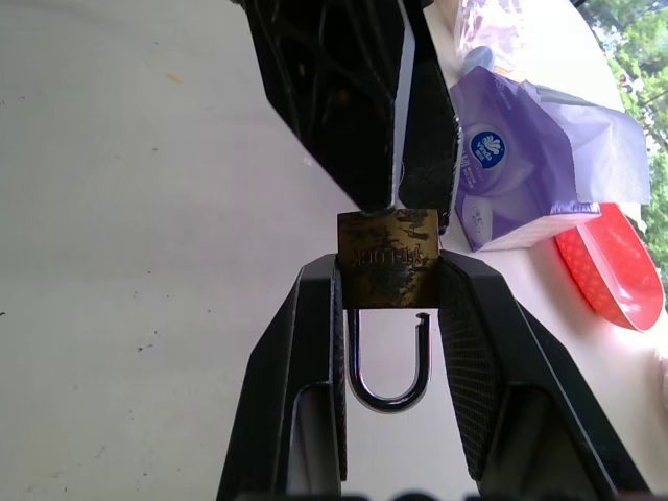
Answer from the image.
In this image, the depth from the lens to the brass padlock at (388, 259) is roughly nine centimetres.
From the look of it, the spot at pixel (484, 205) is twenty-eight centimetres from the camera.
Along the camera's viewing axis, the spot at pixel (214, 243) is nineteen centimetres out.
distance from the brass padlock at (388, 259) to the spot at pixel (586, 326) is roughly thirty-one centimetres
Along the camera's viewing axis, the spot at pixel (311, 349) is six centimetres out.
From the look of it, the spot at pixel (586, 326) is thirty-three centimetres from the camera.
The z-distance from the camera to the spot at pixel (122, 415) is fourteen centimetres.
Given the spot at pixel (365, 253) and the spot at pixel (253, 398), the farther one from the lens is the spot at pixel (365, 253).
